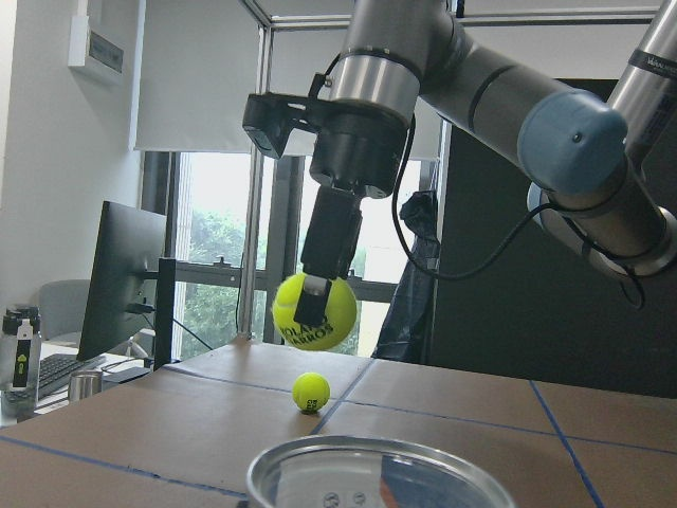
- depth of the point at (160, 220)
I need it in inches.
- 53 inches
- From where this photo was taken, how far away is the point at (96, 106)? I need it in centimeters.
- 253 centimeters
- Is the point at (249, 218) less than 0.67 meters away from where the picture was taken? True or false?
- false
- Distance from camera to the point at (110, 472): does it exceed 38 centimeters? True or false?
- true
